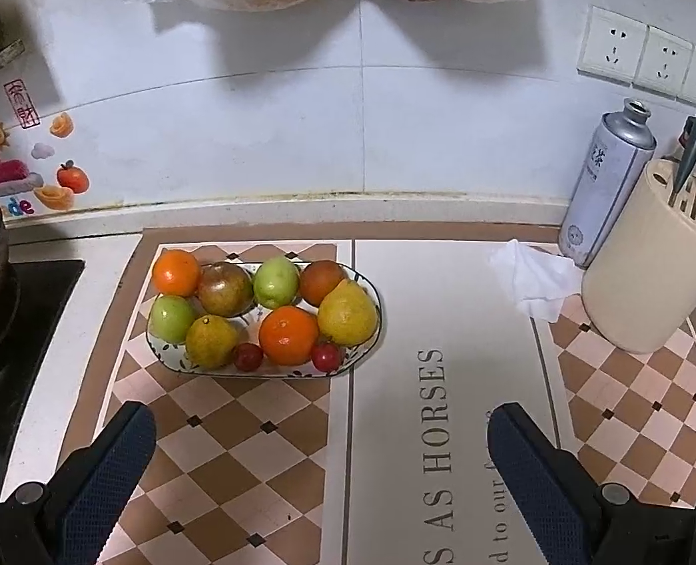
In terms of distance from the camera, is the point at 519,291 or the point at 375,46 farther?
the point at 519,291

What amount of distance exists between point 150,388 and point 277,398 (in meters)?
0.15

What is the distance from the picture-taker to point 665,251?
33.8cm

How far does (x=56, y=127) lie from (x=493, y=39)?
581 millimetres

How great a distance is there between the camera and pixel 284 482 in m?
0.37

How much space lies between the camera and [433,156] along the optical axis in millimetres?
516

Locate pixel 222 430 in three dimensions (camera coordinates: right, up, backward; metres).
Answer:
(-0.131, -0.156, -0.399)

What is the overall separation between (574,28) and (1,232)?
29.54 inches

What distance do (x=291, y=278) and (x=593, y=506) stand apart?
415mm

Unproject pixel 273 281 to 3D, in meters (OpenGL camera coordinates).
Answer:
(-0.083, 0.002, -0.456)

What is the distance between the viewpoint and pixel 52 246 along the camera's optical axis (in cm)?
59.4

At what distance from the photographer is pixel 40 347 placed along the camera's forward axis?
45.4cm

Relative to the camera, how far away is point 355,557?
1.039 ft

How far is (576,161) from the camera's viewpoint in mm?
505

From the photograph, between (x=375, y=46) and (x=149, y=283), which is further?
(x=149, y=283)

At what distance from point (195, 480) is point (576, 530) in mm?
390

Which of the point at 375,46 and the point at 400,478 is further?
the point at 375,46

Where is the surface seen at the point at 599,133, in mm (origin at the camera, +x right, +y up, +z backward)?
(312, 183, -415)

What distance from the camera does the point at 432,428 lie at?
39.9 centimetres

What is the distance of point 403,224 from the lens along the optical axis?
0.59 metres

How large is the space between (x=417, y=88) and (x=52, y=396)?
59.4 centimetres
